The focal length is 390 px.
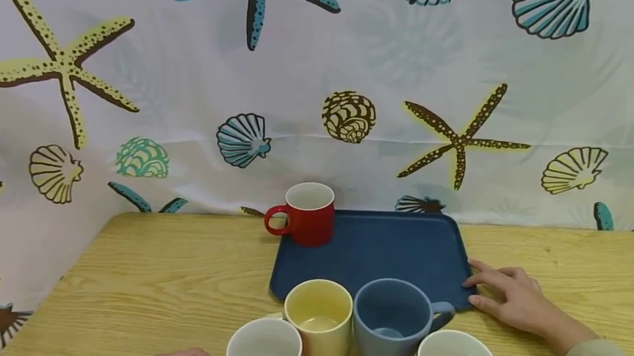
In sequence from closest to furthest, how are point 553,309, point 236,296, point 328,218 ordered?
point 553,309
point 236,296
point 328,218

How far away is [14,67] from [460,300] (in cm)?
63.7

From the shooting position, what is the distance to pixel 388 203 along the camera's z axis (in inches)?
27.79

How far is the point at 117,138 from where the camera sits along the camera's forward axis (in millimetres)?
625

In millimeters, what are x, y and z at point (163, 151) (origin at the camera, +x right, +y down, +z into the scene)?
(-252, -48, 654)

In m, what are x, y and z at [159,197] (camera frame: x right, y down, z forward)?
(-0.291, 0.041, 0.738)

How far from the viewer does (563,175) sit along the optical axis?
0.616 meters

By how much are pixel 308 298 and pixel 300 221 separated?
198 millimetres

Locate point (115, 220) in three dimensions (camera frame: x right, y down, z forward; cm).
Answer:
(-37.3, 8.9, 73.9)

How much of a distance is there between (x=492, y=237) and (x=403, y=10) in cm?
42.8

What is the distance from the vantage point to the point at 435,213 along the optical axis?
70.1cm

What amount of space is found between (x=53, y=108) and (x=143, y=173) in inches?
6.15

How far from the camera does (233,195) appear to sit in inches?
27.65

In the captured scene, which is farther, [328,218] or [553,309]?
[328,218]

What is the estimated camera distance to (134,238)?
69.9cm

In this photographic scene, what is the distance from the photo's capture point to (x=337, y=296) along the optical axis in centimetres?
46.0

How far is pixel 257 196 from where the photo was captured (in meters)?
0.703

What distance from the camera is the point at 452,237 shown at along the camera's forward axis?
65.7cm

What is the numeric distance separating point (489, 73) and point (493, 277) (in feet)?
1.021

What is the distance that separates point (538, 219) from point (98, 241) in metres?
0.774

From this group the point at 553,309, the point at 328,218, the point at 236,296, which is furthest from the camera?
the point at 328,218

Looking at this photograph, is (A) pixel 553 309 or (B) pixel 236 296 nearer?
(A) pixel 553 309
